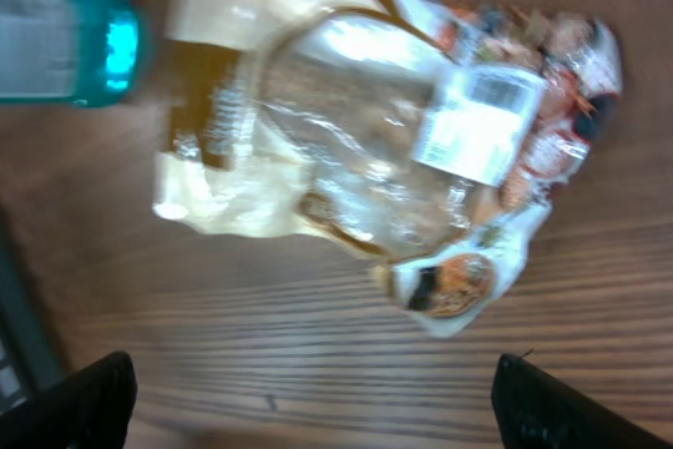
best vertical move in the frame to get closer to the printed label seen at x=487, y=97: up
The side of the image the printed label must move toward to reach the green-lidded bottle is the left.
